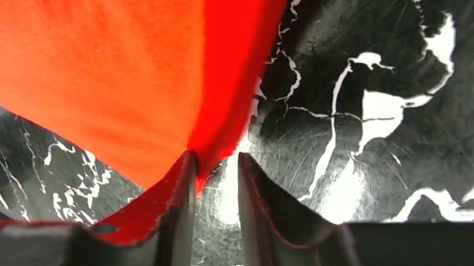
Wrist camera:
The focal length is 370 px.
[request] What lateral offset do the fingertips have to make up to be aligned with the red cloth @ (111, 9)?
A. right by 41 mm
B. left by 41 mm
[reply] B
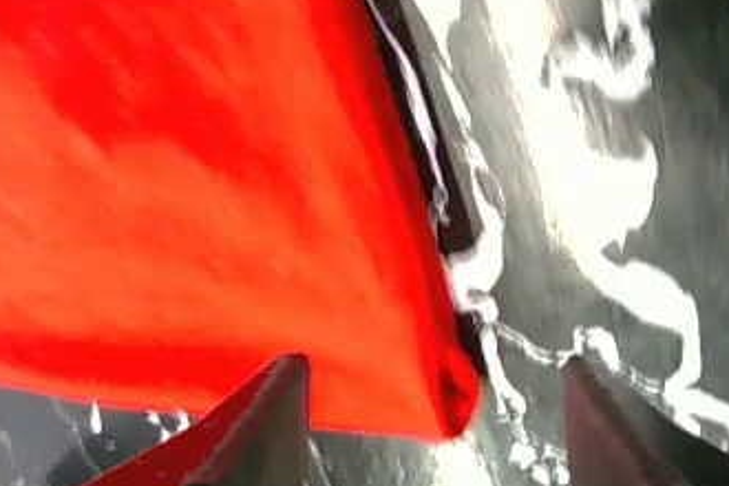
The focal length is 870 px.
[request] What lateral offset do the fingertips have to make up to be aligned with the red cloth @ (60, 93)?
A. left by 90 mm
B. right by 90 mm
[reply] A
